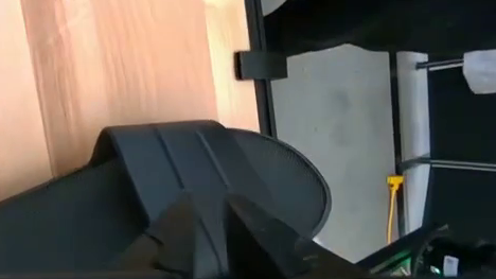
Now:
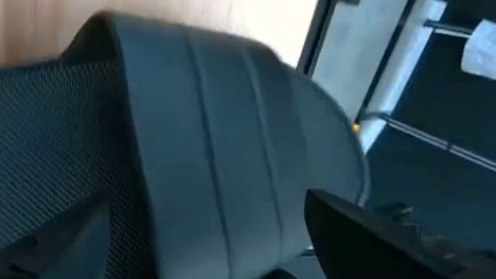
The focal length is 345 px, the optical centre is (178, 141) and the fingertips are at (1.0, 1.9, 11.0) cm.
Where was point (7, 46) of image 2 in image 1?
[57, 165]
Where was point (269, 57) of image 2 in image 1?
[216, 127]
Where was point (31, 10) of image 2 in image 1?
[67, 143]
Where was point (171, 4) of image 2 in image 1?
[151, 112]
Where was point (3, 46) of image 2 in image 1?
[55, 166]
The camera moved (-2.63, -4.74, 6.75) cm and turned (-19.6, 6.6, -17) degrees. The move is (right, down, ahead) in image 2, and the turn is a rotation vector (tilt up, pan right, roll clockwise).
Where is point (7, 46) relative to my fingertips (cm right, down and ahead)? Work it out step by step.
In image 1: (57, 165)
Lens distortion: small
With the camera's turn undone = (57, 165) rotated by (19.6, -6.6, 17) degrees = (19, -3)
Parallax in y = -3 - 46 = -49 px
Pixels from centre = -3 - 141 = -144 px
Depth = (focal length × move down - pixels from centre × move ahead) / parallax = (345 × (-4.74) - (-144) × 6.75) / (-49) = (-1635.3 - (-972)) / (-49) = -663.3 / (-49) = 13.5 cm
Right of the camera = (x - centre x) × depth / focal length = (7 - 178) × 13.5 / 345 = -6.7 cm
Down from the camera = (y - centre y) × depth / focal length = (46 - 141) × 13.5 / 345 = -3.7 cm
Offset = (right, down, depth) - fingertips = (-6.7, -3.7, 13.5) - (1.0, 1.9, 11.0) = (-7.7, -5.6, 2.5) cm
Between the fingers? no
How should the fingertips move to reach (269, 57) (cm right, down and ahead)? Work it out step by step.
In image 1: (216, 127)
Lens distortion: small
With the camera's turn undone = (216, 127) rotated by (19.6, -6.6, 17) degrees = (198, 11)
Parallax in x = 198 - 269 = -71 px
Pixels from centre = 198 - 178 = 20 px
Depth = (focal length × move right - pixels from centre × move ahead) / parallax = (345 × (-2.63) - 20 × 6.75) / (-71) = (-907.35 - 135) / (-71) = -1042.35 / (-71) = 14.7 cm
Right of the camera = (x - centre x) × depth / focal length = (269 - 178) × 14.7 / 345 = 3.9 cm
Down from the camera = (y - centre y) × depth / focal length = (57 - 141) × 14.7 / 345 = -3.6 cm
Offset = (right, down, depth) - fingertips = (3.9, -3.6, 14.7) - (1.0, 1.9, 11.0) = (2.9, -5.5, 3.7) cm
Between the fingers? no
